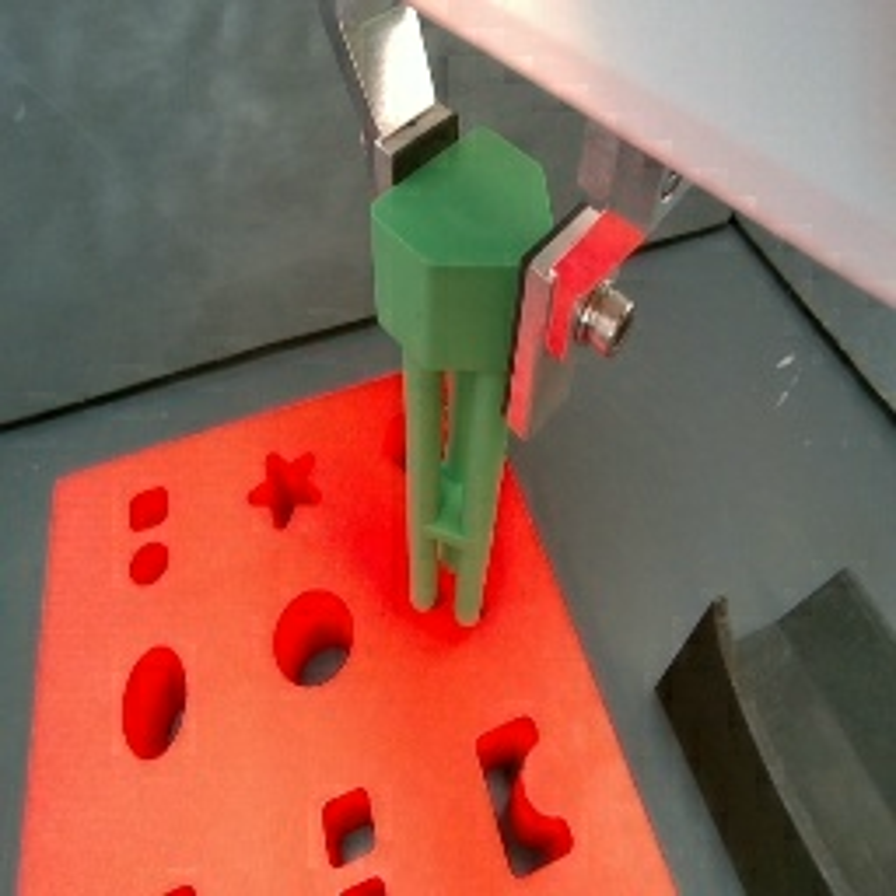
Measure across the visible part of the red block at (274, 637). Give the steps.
True size ≈ 23.9 cm
Opposite edges: (43, 637), (575, 637)
Size in the image = 575 - 43 = 532 px
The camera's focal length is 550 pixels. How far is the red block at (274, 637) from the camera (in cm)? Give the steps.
Depth = focal length · true size / size in the image = 550 · 23.9 / 532 = 24.7 cm
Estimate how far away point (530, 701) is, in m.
0.233
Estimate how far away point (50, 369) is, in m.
0.360
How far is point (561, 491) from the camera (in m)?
0.345
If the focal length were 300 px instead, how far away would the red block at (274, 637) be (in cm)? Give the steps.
Depth = focal length · true size / size in the image = 300 · 23.9 / 532 = 13.5 cm
